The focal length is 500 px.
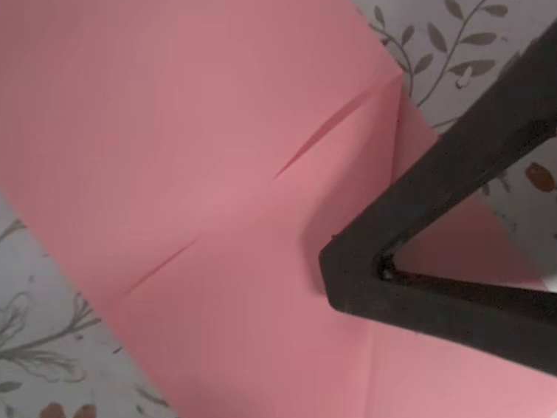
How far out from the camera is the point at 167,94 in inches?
5.47

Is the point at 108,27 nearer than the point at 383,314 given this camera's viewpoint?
No

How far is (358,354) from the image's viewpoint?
0.128 metres

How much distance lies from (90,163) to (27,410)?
2.33 inches

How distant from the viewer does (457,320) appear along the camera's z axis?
0.324 ft

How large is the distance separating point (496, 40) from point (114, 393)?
0.137 metres

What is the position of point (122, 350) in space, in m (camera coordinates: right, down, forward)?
(-0.039, 0.034, 0.128)

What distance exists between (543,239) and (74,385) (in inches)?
5.14

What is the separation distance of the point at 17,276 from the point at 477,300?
0.360ft

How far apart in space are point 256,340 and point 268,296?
11mm

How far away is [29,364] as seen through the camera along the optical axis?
12.8cm

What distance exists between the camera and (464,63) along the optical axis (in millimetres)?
142

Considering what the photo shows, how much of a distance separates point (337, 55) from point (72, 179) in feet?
0.245

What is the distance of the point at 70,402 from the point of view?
0.126 meters

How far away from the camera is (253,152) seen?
0.448 ft

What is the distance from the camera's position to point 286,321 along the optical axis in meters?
0.129

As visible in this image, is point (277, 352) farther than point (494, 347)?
Yes

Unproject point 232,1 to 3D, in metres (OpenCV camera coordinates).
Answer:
(-0.011, -0.049, 0.143)

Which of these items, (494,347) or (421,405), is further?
(421,405)

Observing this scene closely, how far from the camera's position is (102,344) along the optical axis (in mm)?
128

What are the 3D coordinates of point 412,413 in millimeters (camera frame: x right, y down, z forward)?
(36, 52, 125)
